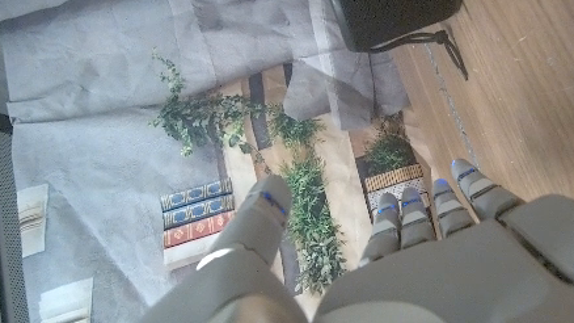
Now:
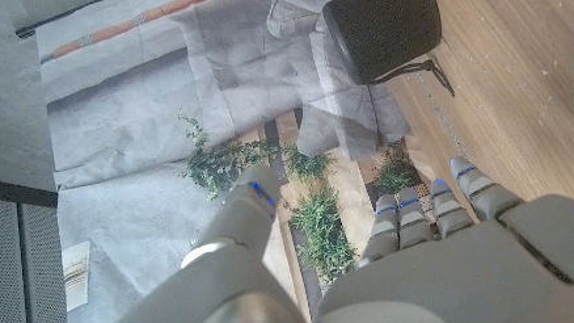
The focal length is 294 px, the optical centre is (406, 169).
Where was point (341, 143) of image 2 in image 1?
[332, 109]
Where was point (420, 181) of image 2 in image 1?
[414, 161]
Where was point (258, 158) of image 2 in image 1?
[239, 114]
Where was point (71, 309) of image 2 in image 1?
[27, 255]
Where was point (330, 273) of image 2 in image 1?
[310, 248]
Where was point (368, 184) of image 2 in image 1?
[359, 158]
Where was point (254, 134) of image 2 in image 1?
[237, 87]
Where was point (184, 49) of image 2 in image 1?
out of view
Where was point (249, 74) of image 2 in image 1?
[235, 16]
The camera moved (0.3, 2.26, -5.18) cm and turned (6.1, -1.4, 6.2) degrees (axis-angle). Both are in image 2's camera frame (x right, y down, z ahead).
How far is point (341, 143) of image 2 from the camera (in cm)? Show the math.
In image 1: (332, 109)
Lens distortion: small
Without the rotation = (332, 109) rotated by (-6.1, 1.4, -6.2) degrees = (336, 149)
Disparity in y = 149 - 143 = 6 px, too small to triangulate
Estimated depth ≈ 69.4 cm
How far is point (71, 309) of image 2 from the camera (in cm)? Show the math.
In image 1: (27, 255)
Lens distortion: small, but non-square pixels can throw off triangulation
Estimated depth ≈ 61.1 cm
